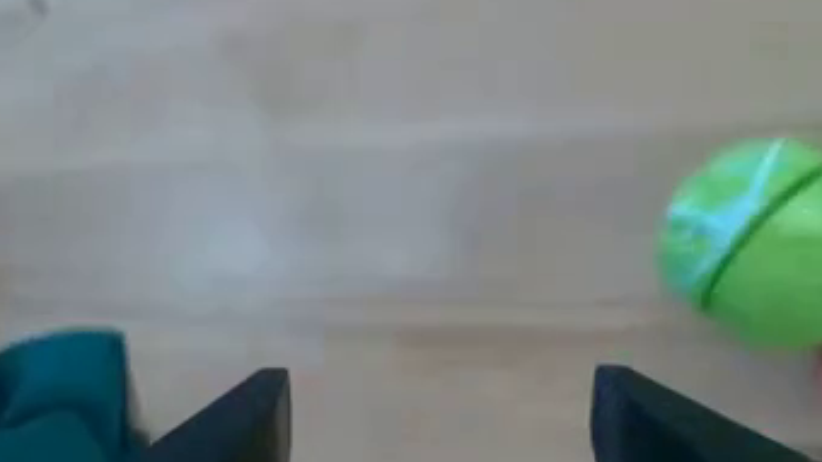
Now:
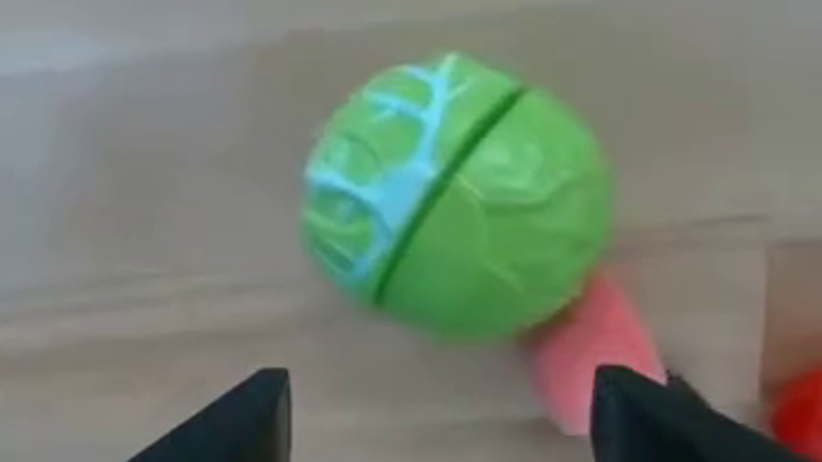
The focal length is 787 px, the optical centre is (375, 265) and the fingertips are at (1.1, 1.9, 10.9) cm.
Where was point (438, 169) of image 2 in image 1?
[760, 208]
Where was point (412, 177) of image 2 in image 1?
[740, 211]
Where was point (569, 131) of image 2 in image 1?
out of view
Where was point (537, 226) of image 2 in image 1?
out of view
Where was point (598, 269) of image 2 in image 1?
out of view
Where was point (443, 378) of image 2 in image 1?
[750, 385]
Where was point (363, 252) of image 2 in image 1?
[698, 262]
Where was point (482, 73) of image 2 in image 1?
[804, 151]
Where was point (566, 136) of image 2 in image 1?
out of view
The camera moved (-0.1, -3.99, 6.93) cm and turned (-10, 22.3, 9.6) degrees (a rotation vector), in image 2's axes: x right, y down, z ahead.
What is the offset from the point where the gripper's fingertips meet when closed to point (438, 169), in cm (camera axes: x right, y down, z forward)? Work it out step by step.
In image 1: (760, 208)
Lens distortion: small
Without the rotation = (760, 208) rotated by (10, -22.3, -9.6) degrees = (409, 43)
Shift in y = 43 - 169 = -126 px
Pixels from centre = 43 - 265 = -222 px
Depth = (focal length × move down - pixels from centre × move ahead) / shift = (787 × (-3.99) - (-222) × 6.93) / (-126) = (-3140.13 - (-1538.46)) / (-126) = -1601.67 / (-126) = 12.7 cm
Right of the camera = (x - centre x) × depth / focal length = (438 - 375) × 12.7 / 787 = 1.0 cm
Down from the camera = (y - centre y) × depth / focal length = (169 - 265) × 12.7 / 787 = -1.5 cm
From the fingertips = (right, down, depth) - fingertips = (1.0, -1.5, 12.7) - (1.1, 1.9, 10.9) = (-0.1, -3.4, 1.8) cm
Between the fingers? no
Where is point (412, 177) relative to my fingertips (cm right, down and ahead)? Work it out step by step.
In image 1: (740, 211)
Lens distortion: small
Without the rotation = (740, 211) rotated by (10, -22.3, -9.6) degrees = (393, 48)
Shift in y = 48 - 177 = -129 px
Pixels from centre = 48 - 265 = -217 px
Depth = (focal length × move down - pixels from centre × move ahead) / shift = (787 × (-3.99) - (-217) × 6.93) / (-129) = (-3140.13 - (-1503.81)) / (-129) = -1636.32 / (-129) = 12.7 cm
Right of the camera = (x - centre x) × depth / focal length = (412 - 375) × 12.7 / 787 = 0.6 cm
Down from the camera = (y - centre y) × depth / focal length = (177 - 265) × 12.7 / 787 = -1.4 cm
From the fingertips = (right, down, depth) - fingertips = (0.6, -1.4, 12.7) - (1.1, 1.9, 10.9) = (-0.5, -3.3, 1.8) cm
Between the fingers? no
